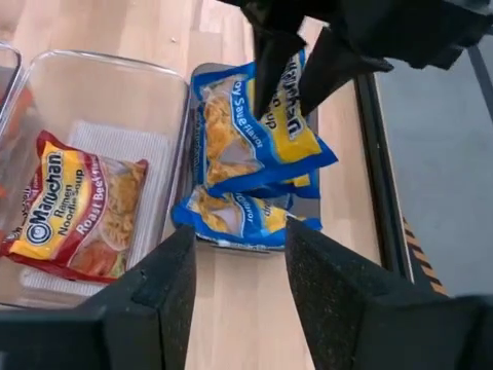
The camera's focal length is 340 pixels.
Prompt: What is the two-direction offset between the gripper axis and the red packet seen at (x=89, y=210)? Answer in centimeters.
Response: The gripper should go 12.3 cm left and 8.1 cm down.

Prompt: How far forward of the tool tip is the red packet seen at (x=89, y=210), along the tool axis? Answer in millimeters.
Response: Approx. 196 mm.

